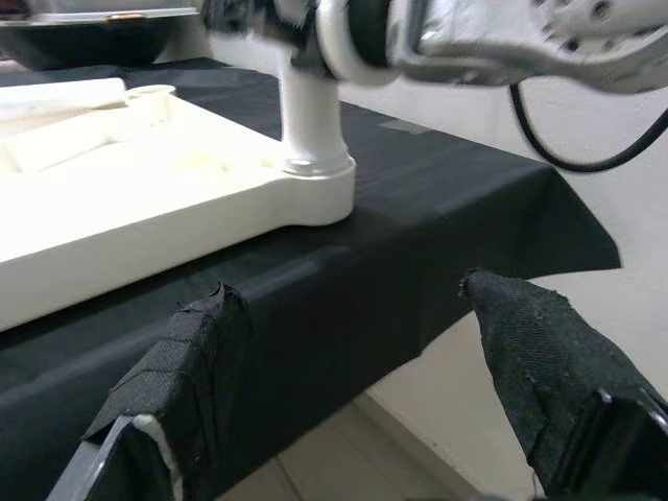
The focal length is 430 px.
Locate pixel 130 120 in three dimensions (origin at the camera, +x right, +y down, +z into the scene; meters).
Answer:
(-0.228, -0.143, 0.459)

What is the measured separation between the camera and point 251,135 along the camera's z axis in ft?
1.157

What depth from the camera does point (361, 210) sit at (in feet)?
1.072

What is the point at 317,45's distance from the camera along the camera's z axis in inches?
8.50

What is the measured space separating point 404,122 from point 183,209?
0.350 meters

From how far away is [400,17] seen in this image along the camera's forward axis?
0.170 meters

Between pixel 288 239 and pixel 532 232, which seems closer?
pixel 288 239

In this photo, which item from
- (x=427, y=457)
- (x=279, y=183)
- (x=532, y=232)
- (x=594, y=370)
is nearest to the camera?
(x=594, y=370)

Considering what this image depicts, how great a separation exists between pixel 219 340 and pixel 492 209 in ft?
1.012

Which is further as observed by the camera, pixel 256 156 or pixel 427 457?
pixel 427 457

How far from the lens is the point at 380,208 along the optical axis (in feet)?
1.080

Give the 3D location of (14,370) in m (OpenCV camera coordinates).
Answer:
(-0.147, 0.054, 0.189)

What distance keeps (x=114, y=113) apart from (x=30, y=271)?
30.2 centimetres

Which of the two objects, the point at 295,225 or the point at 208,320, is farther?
the point at 295,225

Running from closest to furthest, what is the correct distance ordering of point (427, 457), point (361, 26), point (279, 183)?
1. point (361, 26)
2. point (279, 183)
3. point (427, 457)

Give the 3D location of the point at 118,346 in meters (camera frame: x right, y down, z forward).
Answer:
(-0.107, 0.047, 0.204)

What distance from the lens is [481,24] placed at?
148 mm

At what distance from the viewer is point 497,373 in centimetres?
9.0

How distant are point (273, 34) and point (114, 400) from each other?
0.203m

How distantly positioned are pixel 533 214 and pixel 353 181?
19.0cm

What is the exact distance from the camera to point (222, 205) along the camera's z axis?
10.26 inches

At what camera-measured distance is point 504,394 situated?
0.087 meters

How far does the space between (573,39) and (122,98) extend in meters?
0.455
